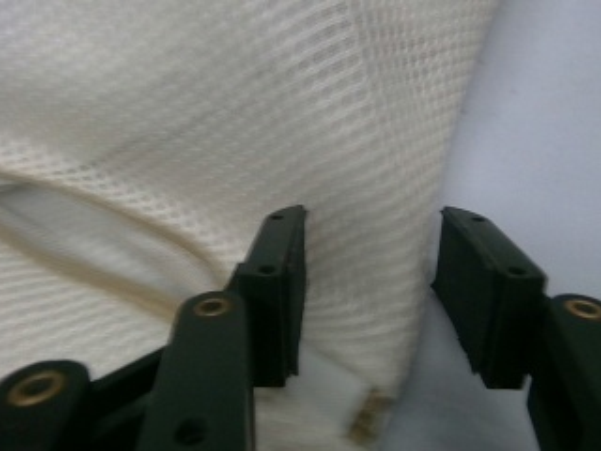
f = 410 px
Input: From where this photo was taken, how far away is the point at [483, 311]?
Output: 79 mm
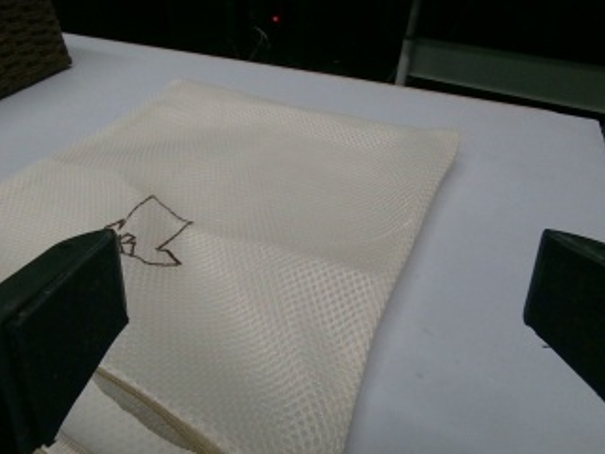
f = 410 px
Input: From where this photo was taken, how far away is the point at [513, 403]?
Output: 184 mm
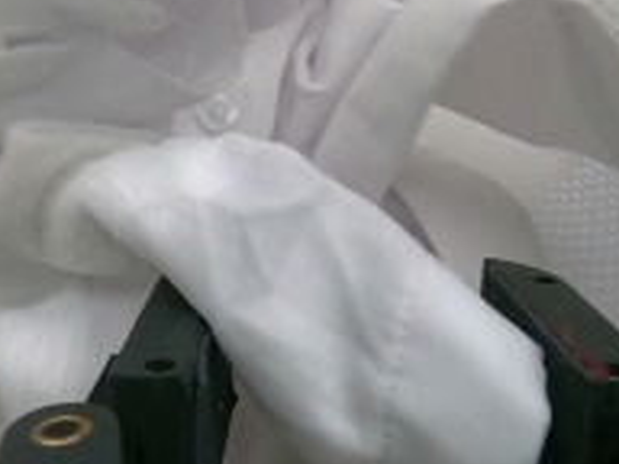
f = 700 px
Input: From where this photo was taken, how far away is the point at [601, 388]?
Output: 75 mm
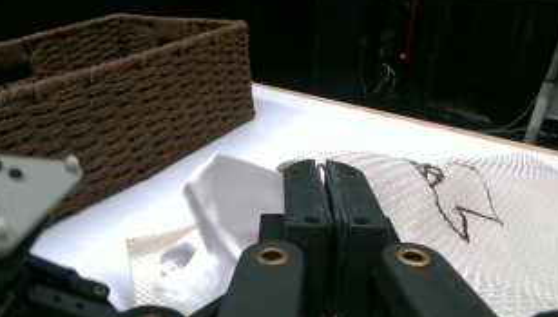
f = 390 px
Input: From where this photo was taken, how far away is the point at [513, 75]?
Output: 1667 mm
